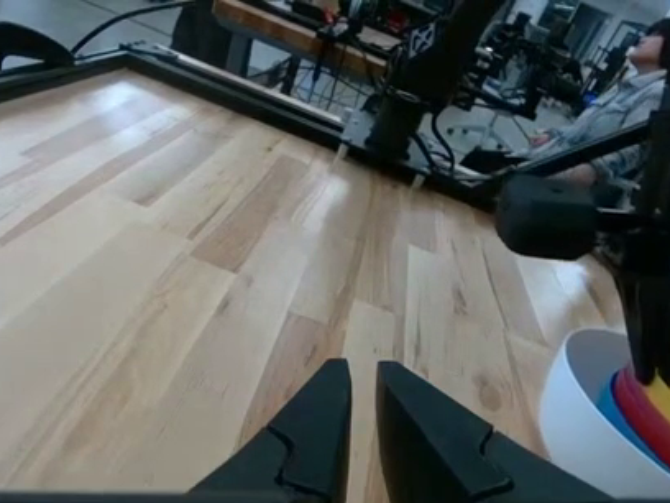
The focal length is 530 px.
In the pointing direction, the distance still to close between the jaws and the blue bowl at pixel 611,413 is 17.6 cm.
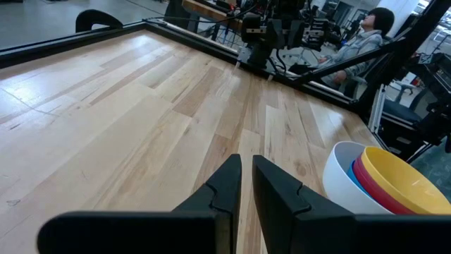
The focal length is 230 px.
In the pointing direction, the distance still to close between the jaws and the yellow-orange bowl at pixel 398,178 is 20.7 cm.
